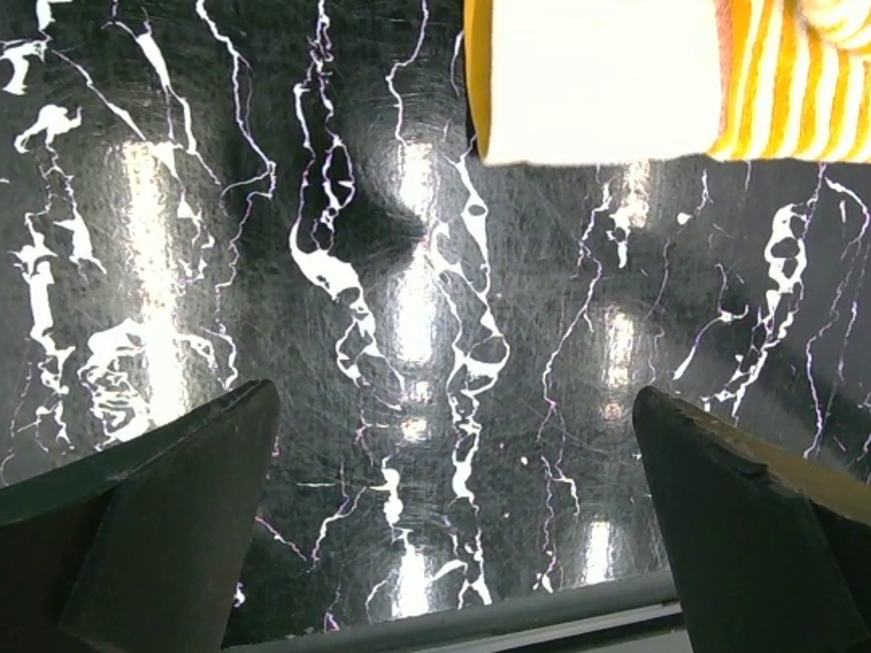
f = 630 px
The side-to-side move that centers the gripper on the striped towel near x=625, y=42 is 2.3 in to the right.
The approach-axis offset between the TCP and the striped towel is 5.5 in.
